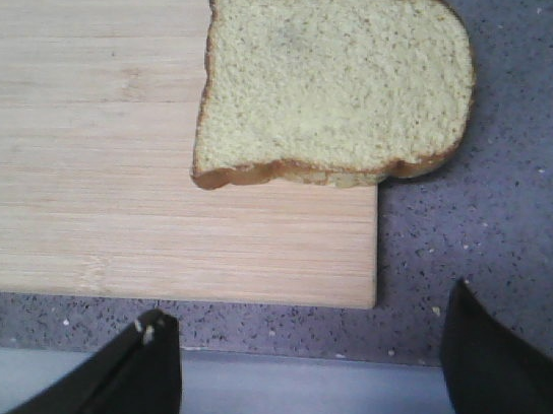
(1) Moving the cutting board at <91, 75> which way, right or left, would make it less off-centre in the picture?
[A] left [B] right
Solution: [B] right
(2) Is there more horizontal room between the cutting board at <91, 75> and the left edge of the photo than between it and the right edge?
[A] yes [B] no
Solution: [B] no
